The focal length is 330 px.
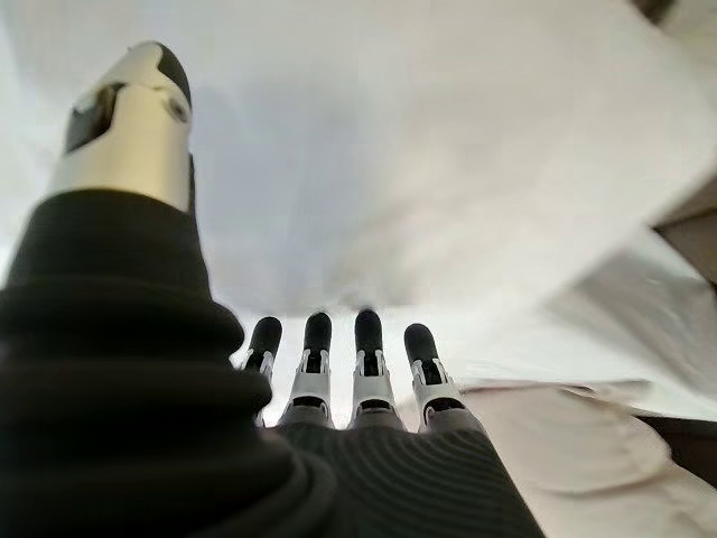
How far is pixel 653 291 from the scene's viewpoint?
1.061 feet

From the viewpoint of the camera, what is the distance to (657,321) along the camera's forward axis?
0.33 m

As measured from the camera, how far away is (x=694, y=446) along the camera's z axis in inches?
16.96

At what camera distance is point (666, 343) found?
1.091ft

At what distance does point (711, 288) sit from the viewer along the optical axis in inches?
13.83

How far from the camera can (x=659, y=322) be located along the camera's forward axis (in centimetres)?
32.7
